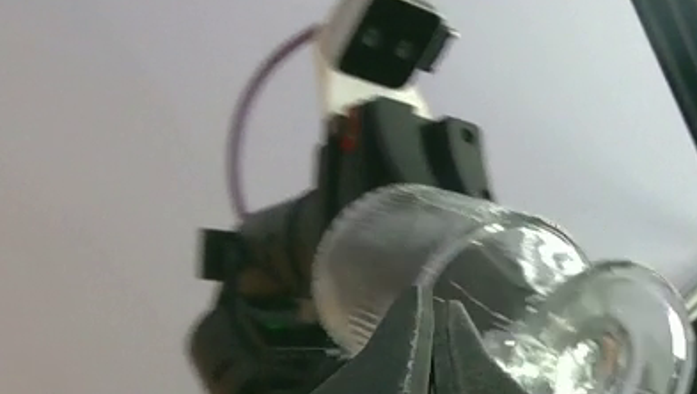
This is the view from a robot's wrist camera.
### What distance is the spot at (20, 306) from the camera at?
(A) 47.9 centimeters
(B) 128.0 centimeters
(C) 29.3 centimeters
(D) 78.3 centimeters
D

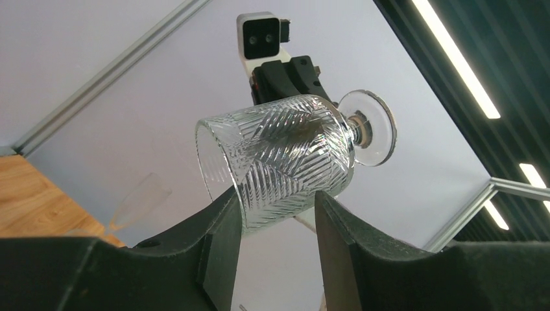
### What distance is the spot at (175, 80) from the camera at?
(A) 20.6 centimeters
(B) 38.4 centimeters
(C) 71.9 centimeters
C

